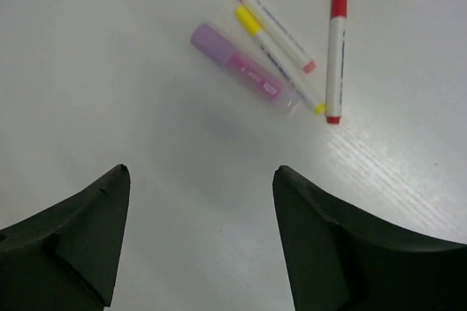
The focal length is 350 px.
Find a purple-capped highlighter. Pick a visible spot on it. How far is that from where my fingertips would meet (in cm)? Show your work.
Where the fingertips would meet: at (201, 173), depth ≈ 14.9 cm
Purple-capped highlighter: at (206, 39), depth ≈ 32.7 cm
Ahead = object depth − fingertip depth = 32.7 − 14.9 = 17.8 cm
Right of the fingertips ≈ 0.1 cm
Down from the fingertips ≈ -10.0 cm
Distance = √(ahead² + right² + down²) = √(17.8² + 0.1² + (-10.0)²) = 20.4 cm
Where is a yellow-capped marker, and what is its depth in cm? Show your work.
Position in the image: (293, 74)
Edges: (237, 8), (324, 111)
Span in the image = √((324 − 237)² + (111 − 8)²) = 135 px
True span ≈ 12.2 cm
Depth = focal length × true span ÷ span in the image = 350 × 12.2 ÷ 135 = 31.6 cm
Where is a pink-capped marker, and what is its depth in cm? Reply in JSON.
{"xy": [259, 10], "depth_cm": 31.6}
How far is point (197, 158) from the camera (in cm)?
34.3
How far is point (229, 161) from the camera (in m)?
0.334
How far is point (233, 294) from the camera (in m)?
0.338
